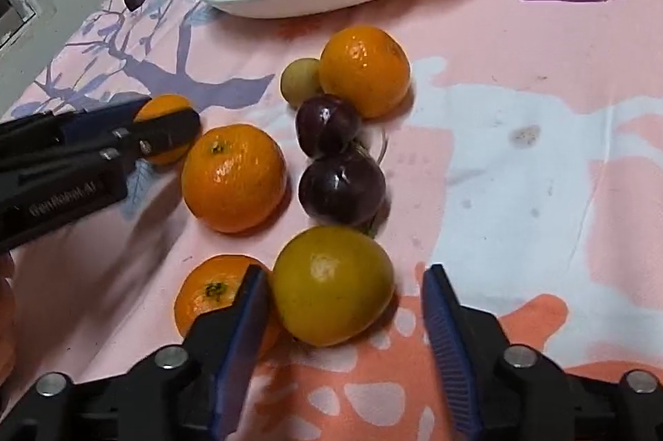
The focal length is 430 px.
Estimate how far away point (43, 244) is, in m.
0.22
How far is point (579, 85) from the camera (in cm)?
16.4
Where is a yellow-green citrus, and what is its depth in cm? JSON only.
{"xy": [332, 295], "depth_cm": 11.1}
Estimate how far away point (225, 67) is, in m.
0.26
